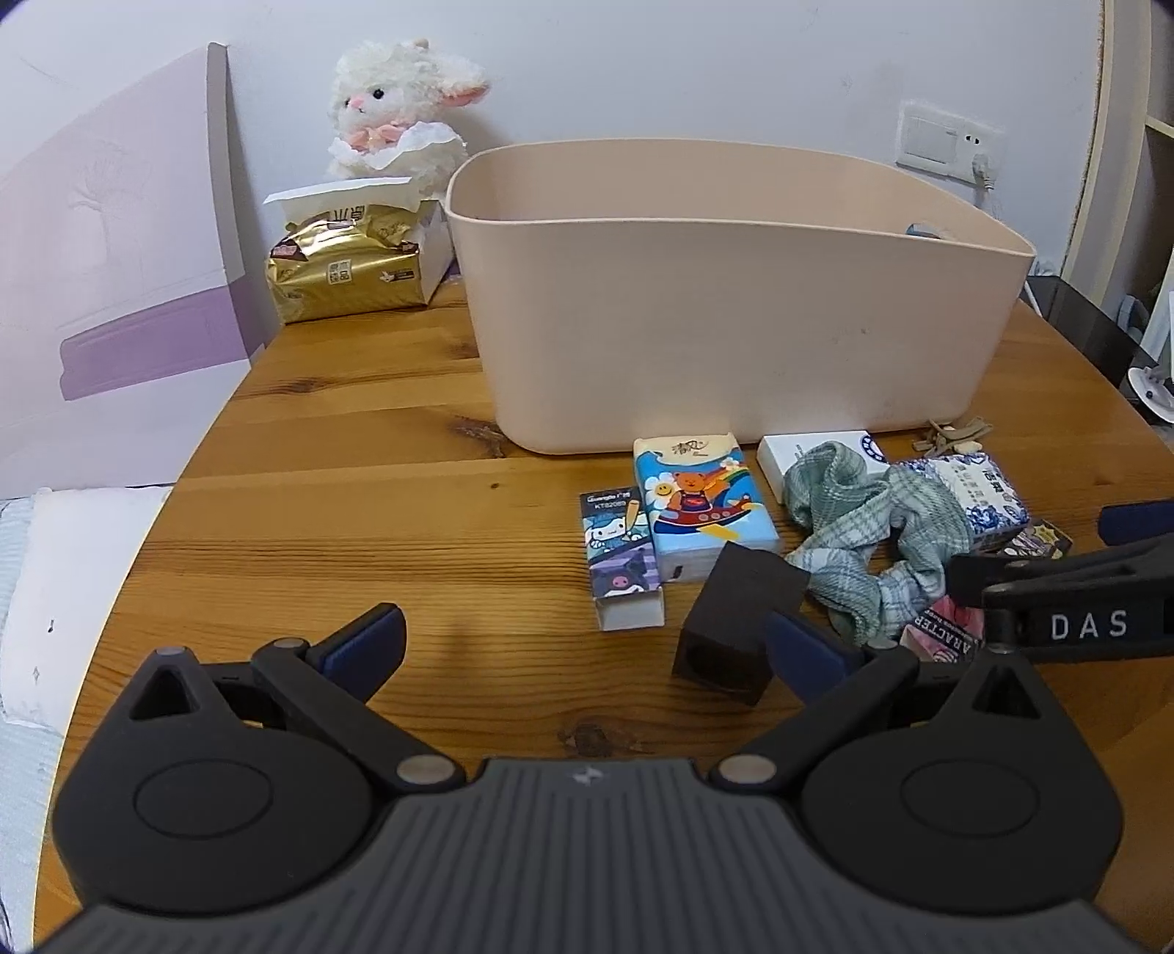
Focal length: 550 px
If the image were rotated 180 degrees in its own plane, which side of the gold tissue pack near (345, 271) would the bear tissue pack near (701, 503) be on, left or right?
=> Left.
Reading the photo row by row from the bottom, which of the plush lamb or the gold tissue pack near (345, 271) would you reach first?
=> The gold tissue pack.
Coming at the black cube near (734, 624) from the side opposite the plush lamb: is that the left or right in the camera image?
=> Right.
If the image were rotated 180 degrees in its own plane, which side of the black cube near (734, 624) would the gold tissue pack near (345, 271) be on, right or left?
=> Right.
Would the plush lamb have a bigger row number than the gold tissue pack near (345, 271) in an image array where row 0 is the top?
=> No.
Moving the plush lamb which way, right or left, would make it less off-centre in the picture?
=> Right.
